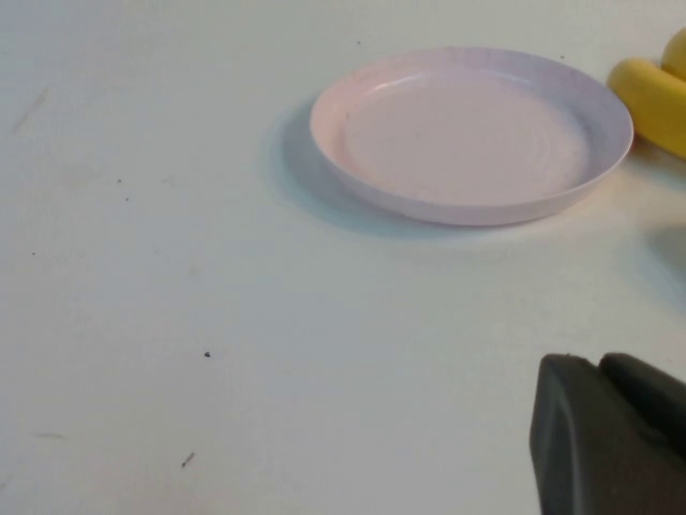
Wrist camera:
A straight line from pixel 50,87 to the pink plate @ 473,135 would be 306 mm long.
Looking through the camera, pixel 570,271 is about 311 mm away.
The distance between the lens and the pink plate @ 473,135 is 400 mm.
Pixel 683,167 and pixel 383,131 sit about 174 mm from each other.
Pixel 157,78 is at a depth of 483 mm.
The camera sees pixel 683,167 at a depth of 372 mm.
